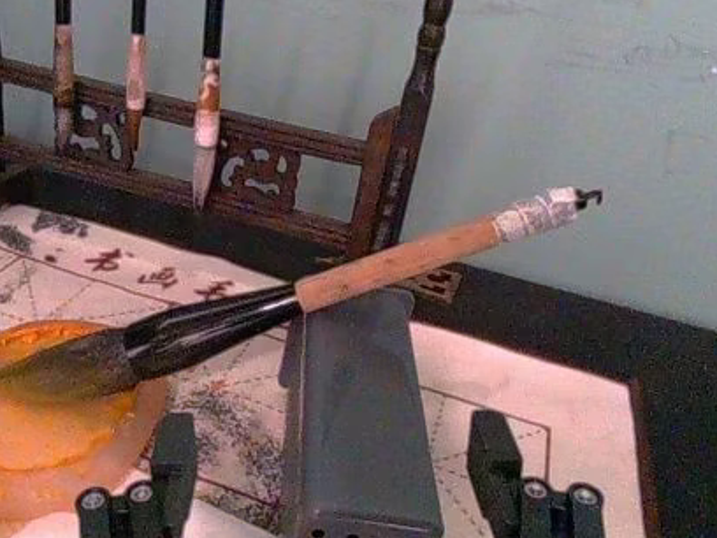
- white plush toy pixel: Not found
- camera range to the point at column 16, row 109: 0.520 m
